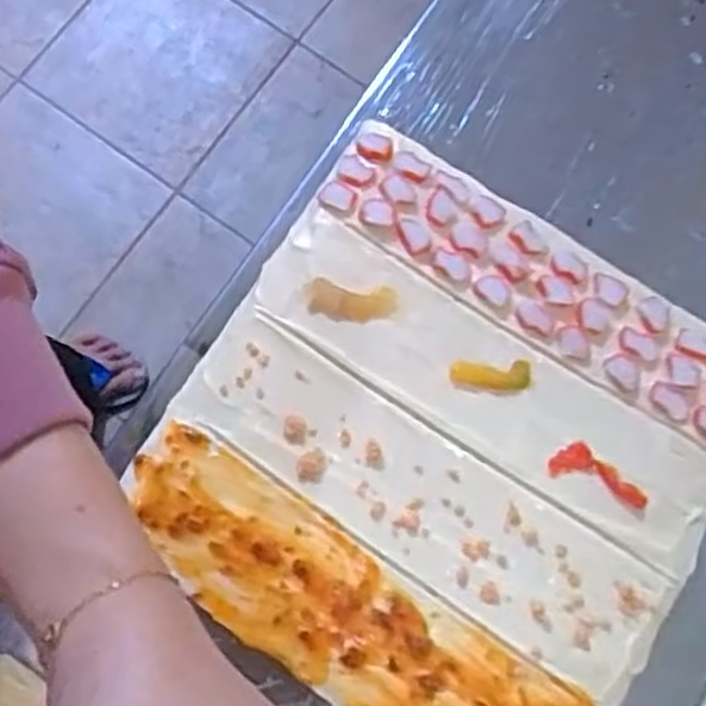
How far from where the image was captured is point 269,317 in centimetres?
46.2

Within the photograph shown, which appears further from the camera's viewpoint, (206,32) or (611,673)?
(206,32)

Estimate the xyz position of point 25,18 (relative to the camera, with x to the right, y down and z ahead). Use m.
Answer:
(-0.511, -0.520, 1.341)

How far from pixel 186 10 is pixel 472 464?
1.162 meters

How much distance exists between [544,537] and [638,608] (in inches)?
2.11

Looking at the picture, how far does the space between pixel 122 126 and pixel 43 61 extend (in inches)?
6.72

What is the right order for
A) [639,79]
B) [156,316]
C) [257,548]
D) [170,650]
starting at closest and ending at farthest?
[170,650]
[257,548]
[639,79]
[156,316]

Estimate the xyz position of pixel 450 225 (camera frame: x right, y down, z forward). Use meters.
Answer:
(0.051, -0.067, 0.474)

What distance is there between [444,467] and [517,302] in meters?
0.092

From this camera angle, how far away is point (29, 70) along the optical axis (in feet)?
4.430

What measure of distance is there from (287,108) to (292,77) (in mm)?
52

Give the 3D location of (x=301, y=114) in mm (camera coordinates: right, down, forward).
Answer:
(-77, -357, 1328)

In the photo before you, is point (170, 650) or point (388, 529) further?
point (388, 529)

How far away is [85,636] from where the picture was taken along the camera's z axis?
0.816 feet

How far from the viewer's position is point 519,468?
46.4cm

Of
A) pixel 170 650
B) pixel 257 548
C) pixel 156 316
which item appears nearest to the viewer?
pixel 170 650

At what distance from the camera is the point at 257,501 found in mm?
447

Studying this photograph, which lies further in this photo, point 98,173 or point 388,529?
point 98,173

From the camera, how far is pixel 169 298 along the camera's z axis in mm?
1276

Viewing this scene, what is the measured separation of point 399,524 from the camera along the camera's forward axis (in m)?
0.453

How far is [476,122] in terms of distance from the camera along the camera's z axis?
510mm

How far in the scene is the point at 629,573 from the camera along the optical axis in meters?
0.460

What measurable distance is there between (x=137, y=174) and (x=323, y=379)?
3.129ft
